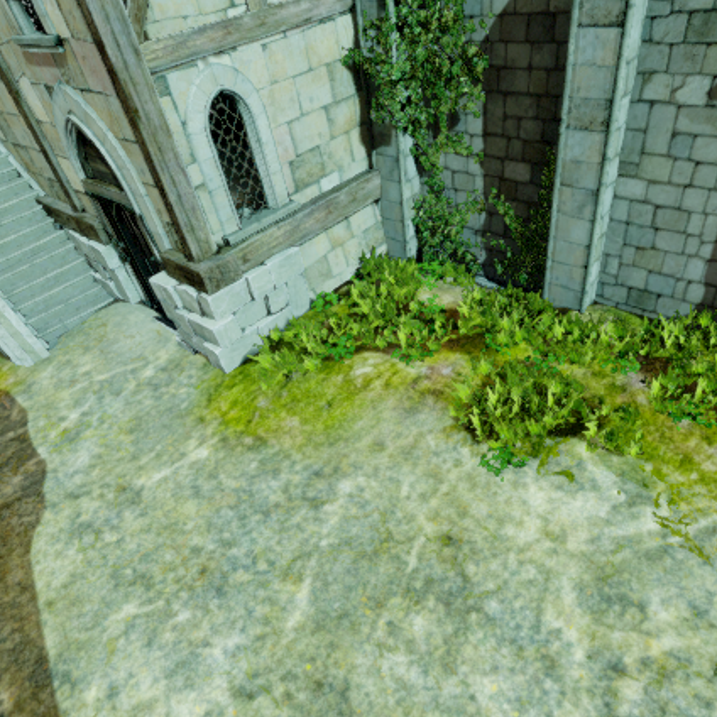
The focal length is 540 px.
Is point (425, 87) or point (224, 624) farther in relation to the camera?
point (425, 87)

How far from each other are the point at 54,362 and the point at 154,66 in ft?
20.0

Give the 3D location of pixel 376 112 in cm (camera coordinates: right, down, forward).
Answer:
(33, -402, 938)

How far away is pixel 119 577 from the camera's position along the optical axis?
6.63m

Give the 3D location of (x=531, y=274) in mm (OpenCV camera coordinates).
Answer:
(3047, -1418, 9462)

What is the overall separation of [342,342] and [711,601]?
608 centimetres

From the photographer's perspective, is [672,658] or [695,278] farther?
[695,278]

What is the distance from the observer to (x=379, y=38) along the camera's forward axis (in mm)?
8897

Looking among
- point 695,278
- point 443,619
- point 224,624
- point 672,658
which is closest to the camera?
point 672,658

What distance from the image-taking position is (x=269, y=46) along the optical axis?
27.7ft

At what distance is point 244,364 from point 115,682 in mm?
5160

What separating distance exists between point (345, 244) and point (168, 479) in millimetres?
5346

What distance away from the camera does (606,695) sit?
14.7 feet

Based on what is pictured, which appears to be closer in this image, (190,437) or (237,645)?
(237,645)

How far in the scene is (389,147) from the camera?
9.99 m

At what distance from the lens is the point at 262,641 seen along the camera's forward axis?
5.63 meters

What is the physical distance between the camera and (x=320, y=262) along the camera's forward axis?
10197mm

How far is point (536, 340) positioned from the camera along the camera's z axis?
26.4 feet

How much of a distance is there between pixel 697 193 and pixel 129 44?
291 inches

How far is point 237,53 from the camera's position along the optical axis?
8.14m

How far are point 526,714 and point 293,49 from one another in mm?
9238

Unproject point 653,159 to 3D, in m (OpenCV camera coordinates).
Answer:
(4.00, -2.65, 7.37)

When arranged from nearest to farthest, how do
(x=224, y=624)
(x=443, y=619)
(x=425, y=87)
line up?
(x=443, y=619) → (x=224, y=624) → (x=425, y=87)
